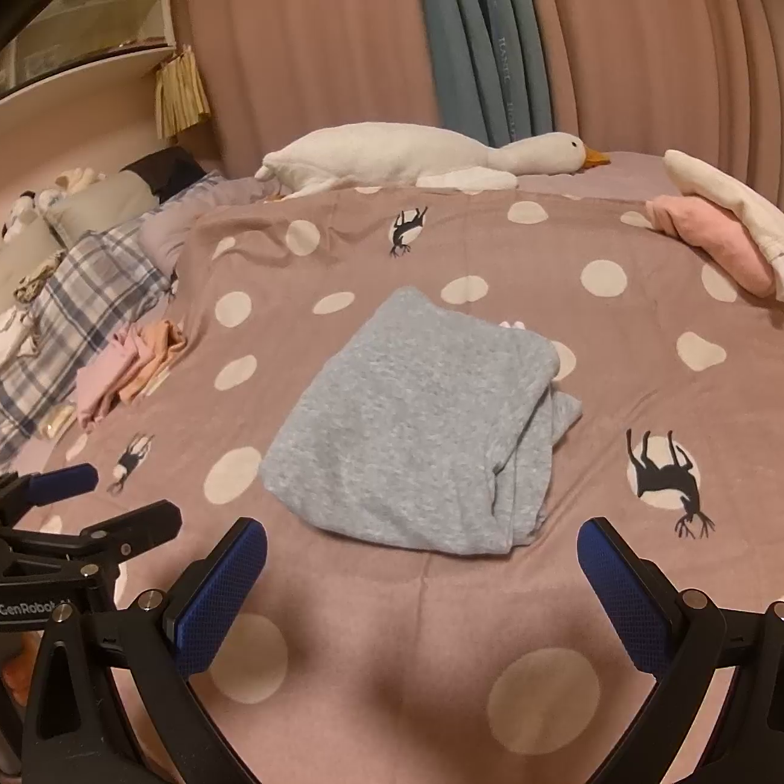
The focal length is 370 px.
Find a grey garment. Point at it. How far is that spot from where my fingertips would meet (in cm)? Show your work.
Where the fingertips would meet: pixel (429, 515), depth ≈ 12.9 cm
Grey garment: pixel (421, 417), depth ≈ 29.1 cm
Ahead = object depth - fingertip depth = 29.1 - 12.9 = 16.2 cm
Right of the fingertips ≈ -0.5 cm
Down from the fingertips ≈ -3.4 cm
Total distance = √(ahead² + right² + down²) = √(16.2² + (-0.5)² + (-3.4)²) = 16.6 cm
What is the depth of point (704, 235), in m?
0.374
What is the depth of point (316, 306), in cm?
55.2
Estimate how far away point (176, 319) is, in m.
0.653
